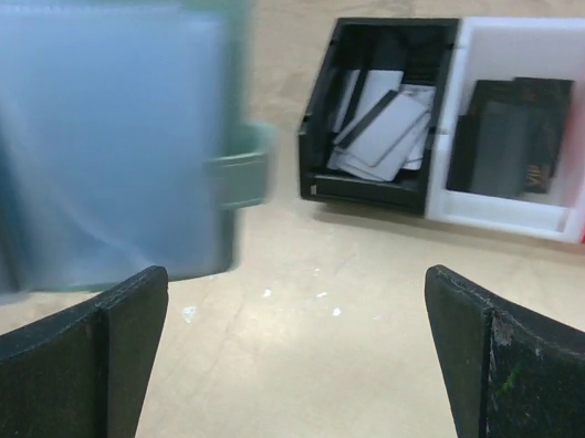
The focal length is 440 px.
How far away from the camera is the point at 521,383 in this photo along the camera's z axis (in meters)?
0.085

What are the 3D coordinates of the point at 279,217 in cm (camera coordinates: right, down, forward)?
(-1.4, -0.1, 45.4)

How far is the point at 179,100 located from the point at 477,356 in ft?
0.357

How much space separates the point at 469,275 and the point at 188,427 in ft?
0.948

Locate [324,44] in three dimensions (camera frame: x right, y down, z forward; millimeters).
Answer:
(39, -212, 533)

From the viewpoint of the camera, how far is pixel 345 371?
1.232ft

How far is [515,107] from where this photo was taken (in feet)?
1.343

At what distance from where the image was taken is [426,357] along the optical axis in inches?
14.25

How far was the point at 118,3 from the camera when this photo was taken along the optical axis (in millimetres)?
117

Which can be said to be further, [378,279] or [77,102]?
[378,279]

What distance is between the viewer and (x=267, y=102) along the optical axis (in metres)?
0.521

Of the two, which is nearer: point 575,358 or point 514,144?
point 575,358

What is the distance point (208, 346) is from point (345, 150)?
236 millimetres

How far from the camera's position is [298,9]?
22.50 inches

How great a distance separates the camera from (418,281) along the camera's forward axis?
38.9cm

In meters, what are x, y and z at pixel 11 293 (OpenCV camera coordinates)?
(-0.090, 0.024, 0.138)

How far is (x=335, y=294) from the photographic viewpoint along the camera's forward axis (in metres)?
0.405

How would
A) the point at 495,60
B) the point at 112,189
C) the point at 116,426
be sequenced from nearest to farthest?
the point at 116,426 < the point at 112,189 < the point at 495,60

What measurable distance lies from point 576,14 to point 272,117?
0.344m

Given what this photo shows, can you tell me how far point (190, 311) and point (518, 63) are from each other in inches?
15.75

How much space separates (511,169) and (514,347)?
13.41 inches

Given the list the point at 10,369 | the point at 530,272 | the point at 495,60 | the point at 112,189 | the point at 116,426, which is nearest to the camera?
the point at 10,369

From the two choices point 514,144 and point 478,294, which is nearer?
point 478,294
